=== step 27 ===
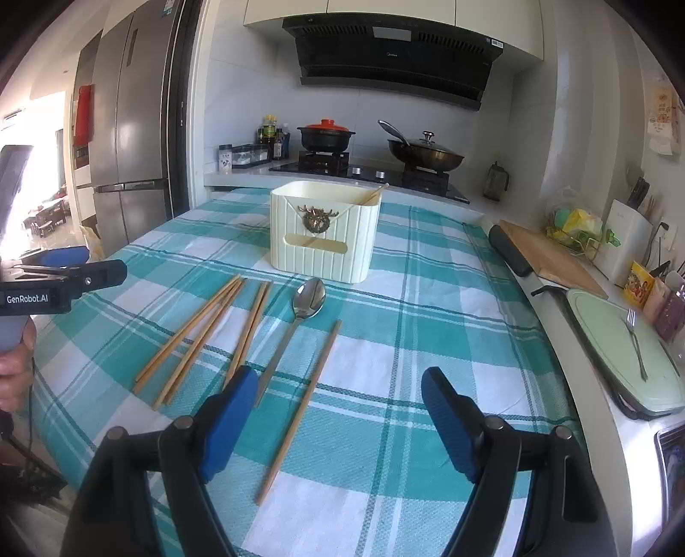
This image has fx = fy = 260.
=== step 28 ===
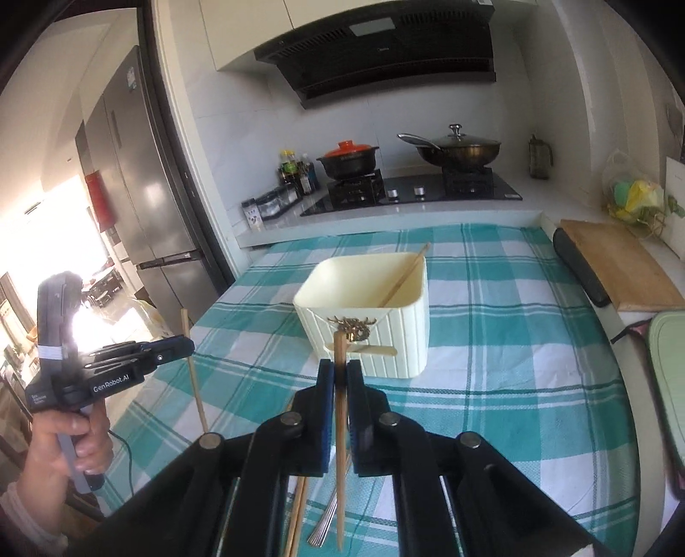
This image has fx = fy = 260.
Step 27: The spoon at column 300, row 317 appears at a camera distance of 13 inches.
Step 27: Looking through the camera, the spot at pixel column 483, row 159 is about 42 inches away.
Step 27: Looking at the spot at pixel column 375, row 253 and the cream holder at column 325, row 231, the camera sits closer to the cream holder at column 325, row 231.
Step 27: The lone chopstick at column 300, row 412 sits 9 inches from the camera.
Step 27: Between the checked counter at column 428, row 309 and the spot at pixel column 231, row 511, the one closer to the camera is the spot at pixel column 231, row 511.
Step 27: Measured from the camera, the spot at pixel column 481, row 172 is 43 inches away.
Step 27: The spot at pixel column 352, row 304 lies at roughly 14 inches from the camera.
